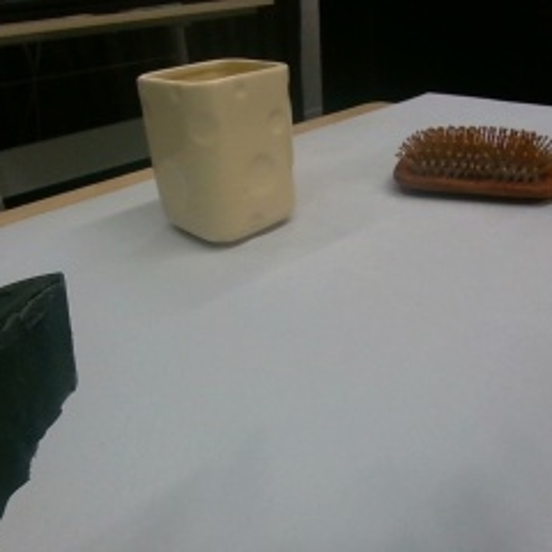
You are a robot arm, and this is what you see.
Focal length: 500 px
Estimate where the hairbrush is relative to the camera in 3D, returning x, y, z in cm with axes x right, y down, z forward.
16.5, -8.5, 37.0

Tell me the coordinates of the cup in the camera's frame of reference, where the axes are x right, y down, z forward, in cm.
-3.4, -10.5, 29.9

